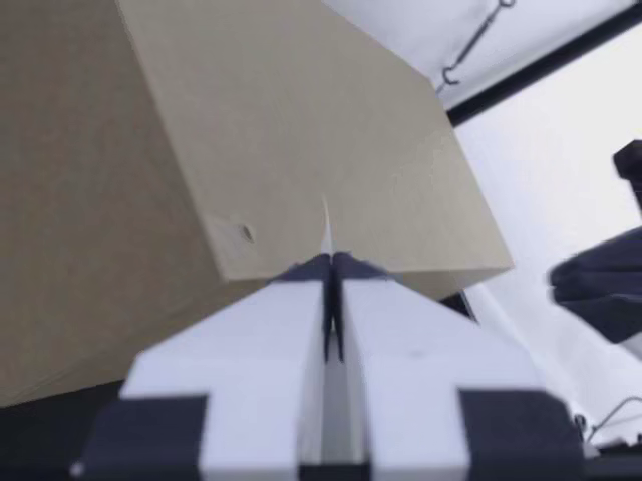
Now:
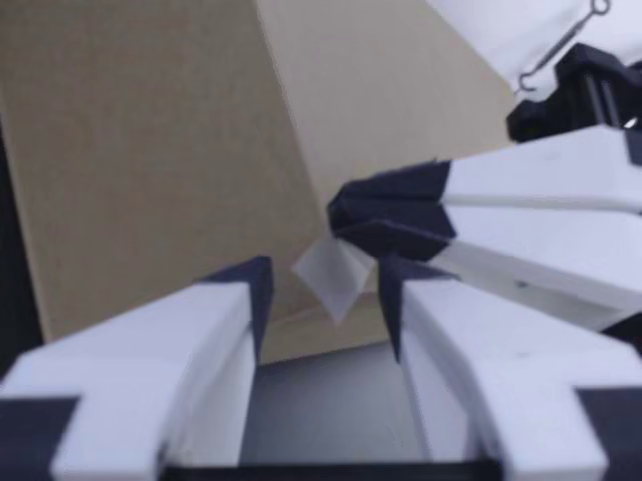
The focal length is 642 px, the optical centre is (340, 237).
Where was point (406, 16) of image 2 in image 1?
[304, 20]
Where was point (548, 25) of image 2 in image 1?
[460, 20]
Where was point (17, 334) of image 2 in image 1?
out of view
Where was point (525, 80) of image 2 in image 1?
[448, 74]
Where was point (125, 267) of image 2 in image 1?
[29, 271]
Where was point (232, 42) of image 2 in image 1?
[108, 57]
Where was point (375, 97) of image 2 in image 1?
[262, 98]
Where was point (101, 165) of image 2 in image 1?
[1, 179]
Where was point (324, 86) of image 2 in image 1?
[202, 91]
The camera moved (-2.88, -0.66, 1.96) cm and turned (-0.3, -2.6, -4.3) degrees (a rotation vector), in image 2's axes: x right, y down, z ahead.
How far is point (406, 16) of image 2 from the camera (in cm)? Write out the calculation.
In image 1: (304, 20)
Lens distortion: small
Without the rotation = (304, 20) rotated by (0.3, 2.6, 4.3) degrees = (350, 15)
Disparity in x = 350 - 406 = -56 px
Pixels from centre = 350 - 340 = 10 px
Depth = (focal length * move right - pixels from centre * move ahead) / disparity = (642 * (-2.88) - 10 * 1.96) / (-56) = (-1848.96 - 19.6) / (-56) = -1868.56 / (-56) = 33.4 cm
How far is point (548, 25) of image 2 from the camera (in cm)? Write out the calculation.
In image 1: (460, 20)
Lens distortion: small
Without the rotation = (460, 20) rotated by (0.3, 2.6, 4.3) degrees = (507, 25)
Disparity in x = 507 - 548 = -41 px
Pixels from centre = 507 - 340 = 167 px
Depth = (focal length * move right - pixels from centre * move ahead) / disparity = (642 * (-2.88) - 167 * 1.96) / (-41) = (-1848.96 - 327.32) / (-41) = -2176.28 / (-41) = 53.1 cm
